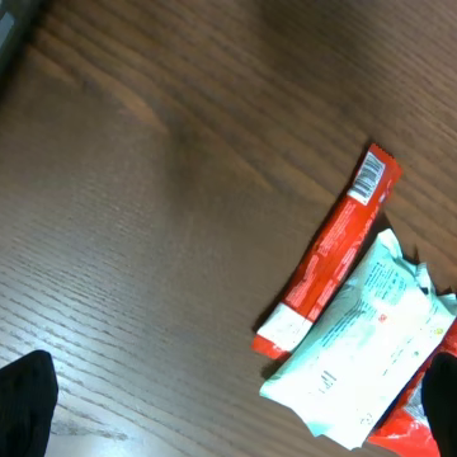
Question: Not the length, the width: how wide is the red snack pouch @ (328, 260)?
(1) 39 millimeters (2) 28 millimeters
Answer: (2)

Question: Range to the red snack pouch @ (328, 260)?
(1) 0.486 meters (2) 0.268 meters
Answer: (2)

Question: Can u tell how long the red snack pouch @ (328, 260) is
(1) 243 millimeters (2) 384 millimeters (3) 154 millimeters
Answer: (3)

